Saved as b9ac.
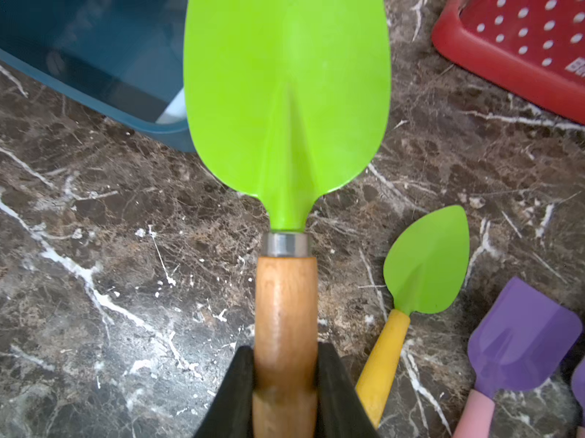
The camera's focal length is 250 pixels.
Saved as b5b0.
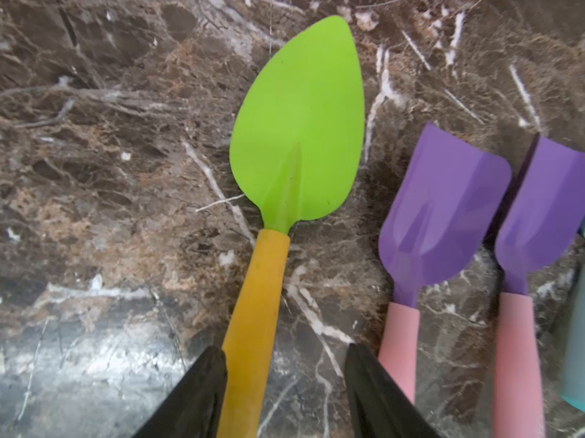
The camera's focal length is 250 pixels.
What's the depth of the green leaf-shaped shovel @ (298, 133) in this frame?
13.6 cm
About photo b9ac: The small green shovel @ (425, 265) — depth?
24.3 cm
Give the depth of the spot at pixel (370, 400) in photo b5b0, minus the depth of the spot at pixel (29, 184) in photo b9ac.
-17.6 cm
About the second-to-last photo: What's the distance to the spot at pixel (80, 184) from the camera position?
25.1 cm
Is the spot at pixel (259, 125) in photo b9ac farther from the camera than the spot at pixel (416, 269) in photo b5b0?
no
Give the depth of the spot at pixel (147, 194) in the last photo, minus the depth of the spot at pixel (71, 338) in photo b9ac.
-10.4 cm
